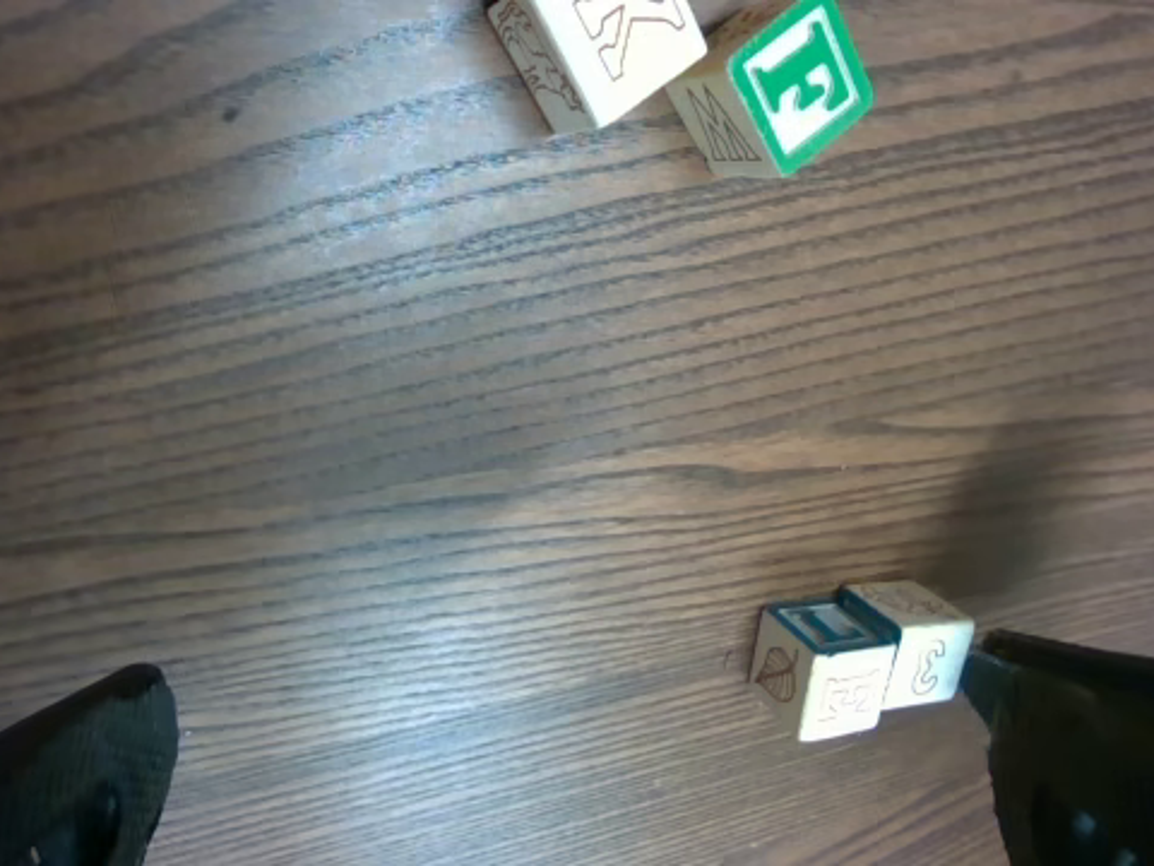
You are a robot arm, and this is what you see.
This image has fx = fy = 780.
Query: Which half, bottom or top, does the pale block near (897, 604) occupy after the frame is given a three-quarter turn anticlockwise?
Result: bottom
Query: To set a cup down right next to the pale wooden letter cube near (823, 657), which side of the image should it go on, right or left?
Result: right
